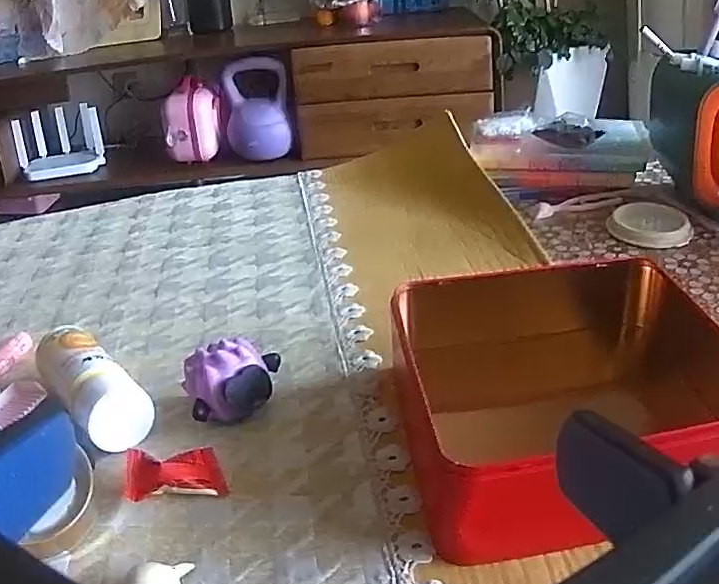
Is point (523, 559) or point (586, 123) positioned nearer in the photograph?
point (523, 559)

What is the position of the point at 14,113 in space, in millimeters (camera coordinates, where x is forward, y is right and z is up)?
(1937, -990, 504)

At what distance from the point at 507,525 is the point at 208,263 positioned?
1.373ft

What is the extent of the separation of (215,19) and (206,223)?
4.708ft

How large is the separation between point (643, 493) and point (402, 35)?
1.812 m

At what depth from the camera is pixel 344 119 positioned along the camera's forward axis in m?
1.855

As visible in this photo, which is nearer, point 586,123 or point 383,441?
point 383,441

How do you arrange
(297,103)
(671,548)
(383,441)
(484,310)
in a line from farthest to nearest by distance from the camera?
1. (297,103)
2. (484,310)
3. (383,441)
4. (671,548)

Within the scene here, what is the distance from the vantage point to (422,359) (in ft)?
1.631

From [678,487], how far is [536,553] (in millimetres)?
281

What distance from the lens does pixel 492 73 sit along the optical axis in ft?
5.926

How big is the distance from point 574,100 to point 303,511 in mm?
1700

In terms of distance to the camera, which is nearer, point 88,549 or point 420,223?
point 88,549

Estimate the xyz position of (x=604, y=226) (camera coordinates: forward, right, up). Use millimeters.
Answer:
(686, 235, 60)

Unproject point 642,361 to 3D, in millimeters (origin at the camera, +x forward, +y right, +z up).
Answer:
(485, 194, -49)

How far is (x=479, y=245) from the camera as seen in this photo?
2.173 ft

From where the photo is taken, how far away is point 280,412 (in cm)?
47.0

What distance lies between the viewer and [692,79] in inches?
24.96

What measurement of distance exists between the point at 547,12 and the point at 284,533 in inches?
68.10

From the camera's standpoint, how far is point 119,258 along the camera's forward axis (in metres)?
0.691

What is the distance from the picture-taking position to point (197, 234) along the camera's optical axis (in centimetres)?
72.9

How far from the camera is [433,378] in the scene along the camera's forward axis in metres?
0.483

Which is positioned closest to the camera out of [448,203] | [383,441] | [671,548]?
[671,548]
